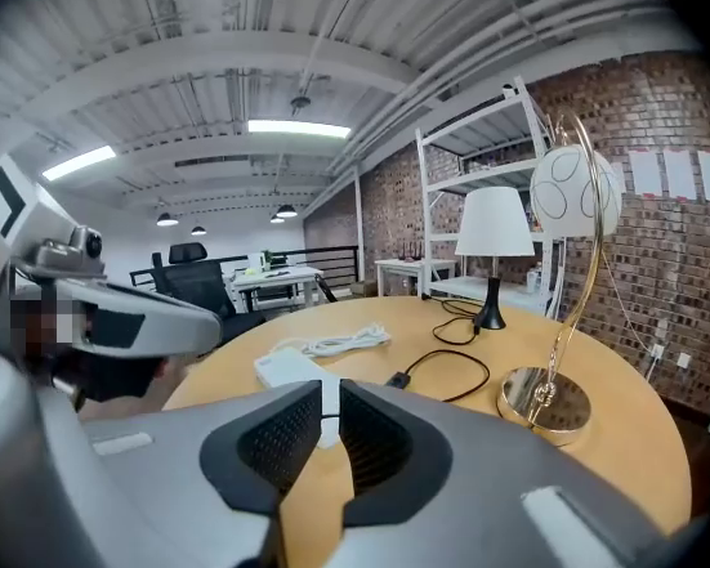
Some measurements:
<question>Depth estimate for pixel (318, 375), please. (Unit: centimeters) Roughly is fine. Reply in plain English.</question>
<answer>From the viewpoint of this photo, pixel (318, 375) is 30 centimeters away.</answer>
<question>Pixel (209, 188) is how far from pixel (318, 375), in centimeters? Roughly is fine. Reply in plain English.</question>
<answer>The vector from pixel (318, 375) to pixel (209, 188) has a length of 496 centimeters.</answer>
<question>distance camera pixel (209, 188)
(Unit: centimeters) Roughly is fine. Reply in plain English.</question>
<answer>From the viewpoint of this photo, pixel (209, 188) is 336 centimeters away.</answer>
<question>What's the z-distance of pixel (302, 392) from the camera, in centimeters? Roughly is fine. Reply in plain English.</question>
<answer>Looking through the camera, pixel (302, 392) is about 9 centimeters away.</answer>
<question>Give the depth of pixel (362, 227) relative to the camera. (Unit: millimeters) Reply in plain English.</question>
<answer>In camera coordinates, pixel (362, 227) has a depth of 3746 millimeters.</answer>
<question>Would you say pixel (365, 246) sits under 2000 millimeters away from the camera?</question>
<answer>nope</answer>
